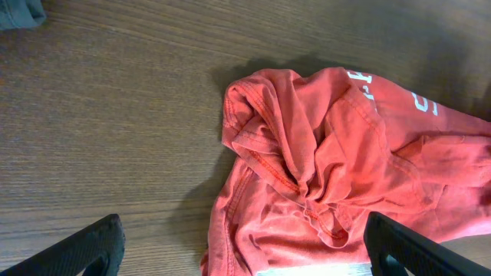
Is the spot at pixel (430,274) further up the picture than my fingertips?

No.

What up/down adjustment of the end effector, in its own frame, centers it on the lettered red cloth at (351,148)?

Down 4.1 cm.

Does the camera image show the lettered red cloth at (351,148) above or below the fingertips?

Above.

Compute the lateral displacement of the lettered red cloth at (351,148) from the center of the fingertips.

Right 10.2 cm.

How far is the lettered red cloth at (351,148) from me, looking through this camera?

Approx. 23.9 cm.

